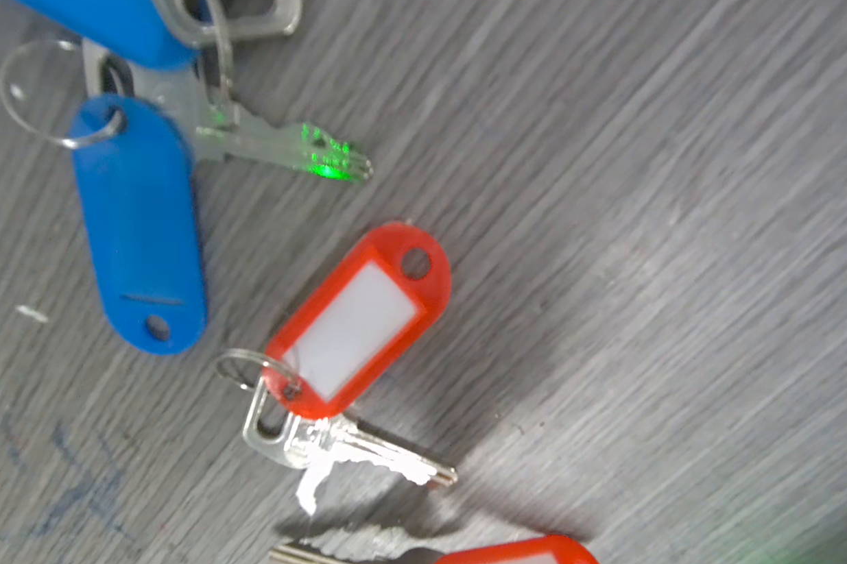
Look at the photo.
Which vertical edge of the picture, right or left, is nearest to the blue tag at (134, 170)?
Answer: left
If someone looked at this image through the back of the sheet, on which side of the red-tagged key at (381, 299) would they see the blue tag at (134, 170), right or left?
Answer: right
